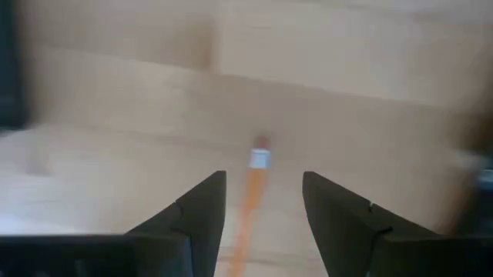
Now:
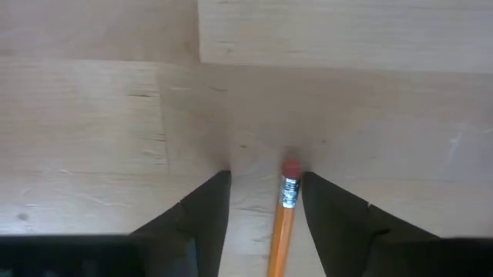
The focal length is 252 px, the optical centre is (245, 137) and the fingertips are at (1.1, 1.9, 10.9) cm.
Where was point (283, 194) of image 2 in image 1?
[254, 158]
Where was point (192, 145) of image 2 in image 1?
[196, 121]
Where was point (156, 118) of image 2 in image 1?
[180, 102]
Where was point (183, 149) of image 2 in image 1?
[190, 123]
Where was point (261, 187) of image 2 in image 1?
[237, 153]
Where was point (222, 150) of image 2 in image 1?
[214, 126]
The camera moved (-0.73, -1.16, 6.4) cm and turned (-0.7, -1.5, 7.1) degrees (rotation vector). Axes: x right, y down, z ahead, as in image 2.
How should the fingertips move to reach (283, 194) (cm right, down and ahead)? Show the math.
Same point in image 1: (254, 158)
Lens distortion: small
With the camera's turn undone = (254, 158) rotated by (0.7, 1.5, -7.1) degrees = (263, 153)
Parallax in y = 153 − 194 = -41 px
Pixels from centre = 153 − 137 = 16 px
Depth = (focal length × move down − pixels from centre × move ahead) / parallax = (252 × (-1.16) − 16 × 6.4) / (-41) = (-292.32 − 102.4) / (-41) = -394.72 / (-41) = 9.6 cm
Right of the camera = (x − centre x) × depth / focal length = (283 − 245) × 9.6 / 252 = 1.4 cm
Down from the camera = (y − centre y) × depth / focal length = (194 − 137) × 9.6 / 252 = 2.2 cm
Offset = (right, down, depth) − fingertips = (1.4, 2.2, 9.6) − (1.1, 1.9, 10.9) = (0.3, 0.3, -1.3) cm
Between the fingers? yes
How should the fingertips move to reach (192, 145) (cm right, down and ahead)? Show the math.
Same point in image 1: (196, 121)
Lens distortion: small
With the camera's turn undone = (196, 121) rotated by (0.7, 1.5, -7.1) degrees = (201, 124)
Parallax in y = 124 − 145 = -21 px
Pixels from centre = 124 − 137 = -13 px
Depth = (focal length × move down − pixels from centre × move ahead) / parallax = (252 × (-1.16) − (-13) × 6.4) / (-21) = (-292.32 − (-83.2)) / (-21) = -209.12 / (-21) = 10.0 cm
Right of the camera = (x − centre x) × depth / focal length = (192 − 245) × 10.0 / 252 = -2.1 cm
Down from the camera = (y − centre y) × depth / focal length = (145 − 137) × 10.0 / 252 = 0.3 cm
Offset = (right, down, depth) − fingertips = (-2.1, 0.3, 10.0) − (1.1, 1.9, 10.9) = (-3.2, -1.6, -0.9) cm
Between the fingers? maybe
